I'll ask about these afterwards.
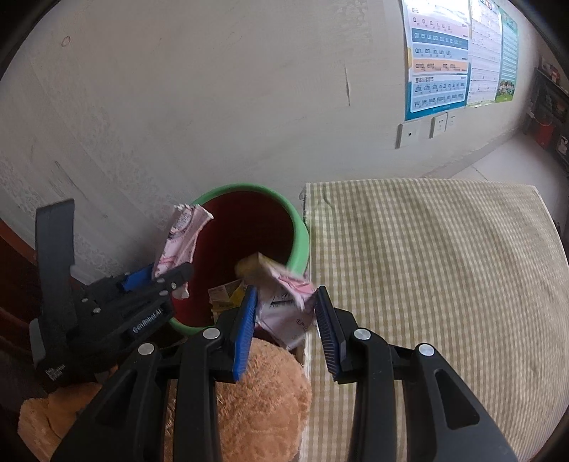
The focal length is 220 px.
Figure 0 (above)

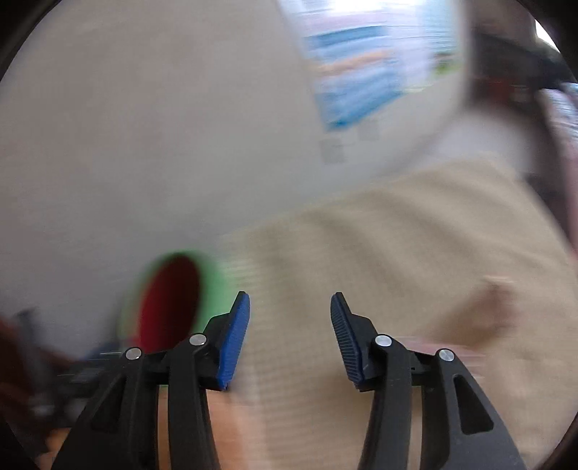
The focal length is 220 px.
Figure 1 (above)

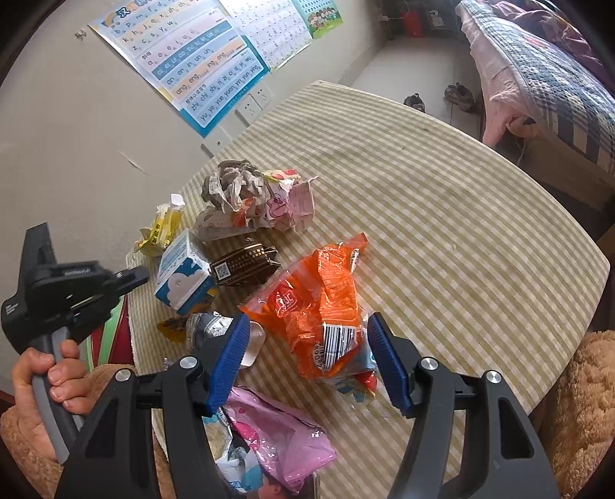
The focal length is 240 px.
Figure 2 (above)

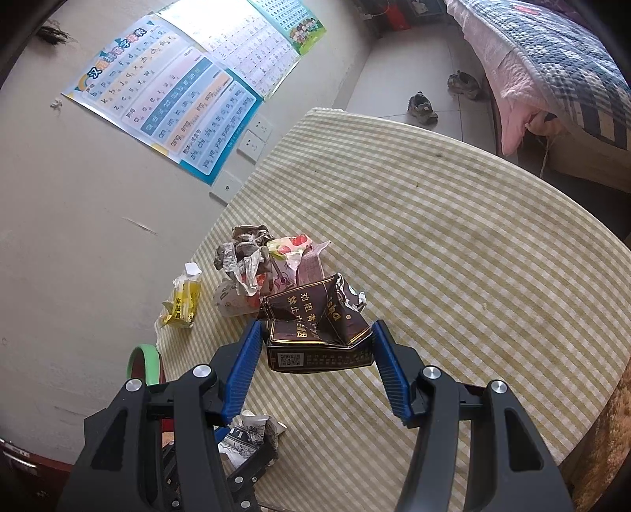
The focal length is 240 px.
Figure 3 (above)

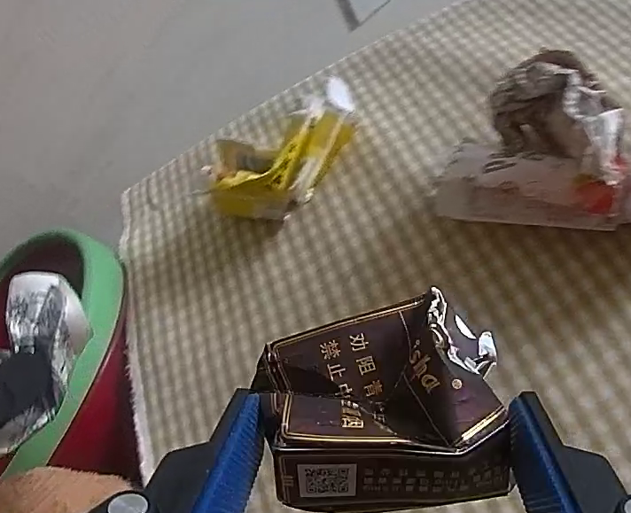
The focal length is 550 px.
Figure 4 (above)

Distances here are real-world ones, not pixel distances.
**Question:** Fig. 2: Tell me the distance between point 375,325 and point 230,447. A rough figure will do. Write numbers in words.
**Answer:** One hundred thirty-nine millimetres.

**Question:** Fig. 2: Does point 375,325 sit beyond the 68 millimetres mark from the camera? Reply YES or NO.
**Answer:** YES.

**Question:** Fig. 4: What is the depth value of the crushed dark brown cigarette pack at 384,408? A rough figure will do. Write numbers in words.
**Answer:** One hundred seventeen millimetres.

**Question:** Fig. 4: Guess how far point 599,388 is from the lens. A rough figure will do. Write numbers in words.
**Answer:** Two hundred nine millimetres.

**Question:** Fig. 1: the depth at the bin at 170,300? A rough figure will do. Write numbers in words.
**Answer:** Four hundred five millimetres.

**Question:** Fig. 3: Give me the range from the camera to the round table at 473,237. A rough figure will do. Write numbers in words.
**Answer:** One hundred sixty-two millimetres.

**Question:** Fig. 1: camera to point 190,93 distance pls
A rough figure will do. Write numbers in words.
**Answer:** Three hundred fifteen millimetres.

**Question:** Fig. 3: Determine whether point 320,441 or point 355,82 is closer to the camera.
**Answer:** Point 320,441.

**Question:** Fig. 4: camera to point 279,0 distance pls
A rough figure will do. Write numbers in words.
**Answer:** Six hundred eighteen millimetres.

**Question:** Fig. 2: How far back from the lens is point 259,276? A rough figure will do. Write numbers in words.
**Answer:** Two hundred seven millimetres.

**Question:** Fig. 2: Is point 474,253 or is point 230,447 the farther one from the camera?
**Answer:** Point 474,253.

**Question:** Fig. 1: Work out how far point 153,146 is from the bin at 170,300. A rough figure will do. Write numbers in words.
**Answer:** Three hundred ten millimetres.

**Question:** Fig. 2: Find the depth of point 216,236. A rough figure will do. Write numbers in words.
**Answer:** Two hundred fifty-three millimetres.

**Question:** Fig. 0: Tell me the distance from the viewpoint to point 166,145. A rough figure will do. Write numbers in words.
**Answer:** Three hundred thirty-three millimetres.

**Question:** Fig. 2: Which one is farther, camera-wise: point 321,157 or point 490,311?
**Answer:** Point 321,157.

